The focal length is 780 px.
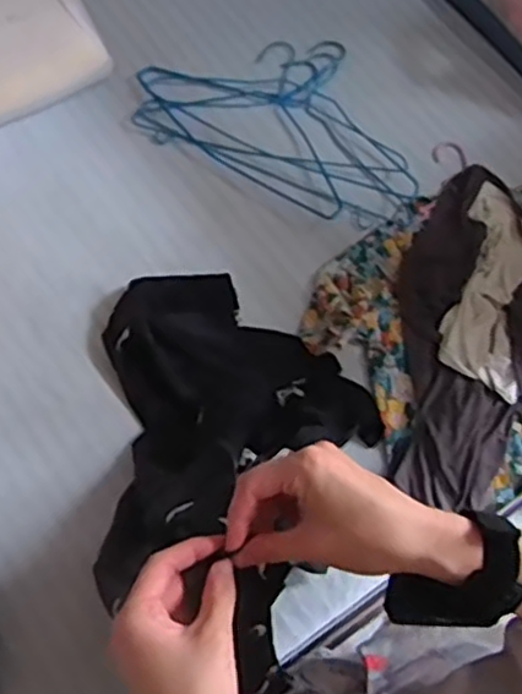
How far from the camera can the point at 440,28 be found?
3.872 ft

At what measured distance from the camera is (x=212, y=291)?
99.5cm

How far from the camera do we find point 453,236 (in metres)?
1.00

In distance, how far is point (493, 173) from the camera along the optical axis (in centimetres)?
106.4

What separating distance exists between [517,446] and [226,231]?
1.505ft

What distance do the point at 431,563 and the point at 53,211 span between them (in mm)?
785

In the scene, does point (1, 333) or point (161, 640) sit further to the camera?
point (1, 333)

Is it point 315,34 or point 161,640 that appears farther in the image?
point 315,34

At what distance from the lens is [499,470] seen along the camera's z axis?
35.90 inches

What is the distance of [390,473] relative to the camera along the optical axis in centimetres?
92.3

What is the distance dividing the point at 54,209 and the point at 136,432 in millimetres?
342

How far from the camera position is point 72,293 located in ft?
3.30

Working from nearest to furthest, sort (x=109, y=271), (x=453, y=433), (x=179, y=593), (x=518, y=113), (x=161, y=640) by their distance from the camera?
1. (x=161, y=640)
2. (x=179, y=593)
3. (x=453, y=433)
4. (x=109, y=271)
5. (x=518, y=113)

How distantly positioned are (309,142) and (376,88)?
14.2cm

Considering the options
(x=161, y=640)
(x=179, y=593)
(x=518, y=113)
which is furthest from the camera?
(x=518, y=113)

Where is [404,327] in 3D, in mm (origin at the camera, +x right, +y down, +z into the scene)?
(180, -25, 973)

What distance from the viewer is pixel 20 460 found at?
0.92m

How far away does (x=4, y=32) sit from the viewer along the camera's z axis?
41.95 inches

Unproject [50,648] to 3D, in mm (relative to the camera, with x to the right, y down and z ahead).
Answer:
(-228, 326, 848)

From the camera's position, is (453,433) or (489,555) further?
(453,433)

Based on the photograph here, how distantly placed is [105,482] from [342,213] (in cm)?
46.9

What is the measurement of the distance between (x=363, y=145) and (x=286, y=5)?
0.28m

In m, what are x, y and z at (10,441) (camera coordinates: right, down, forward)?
(-0.300, 0.113, 0.931)
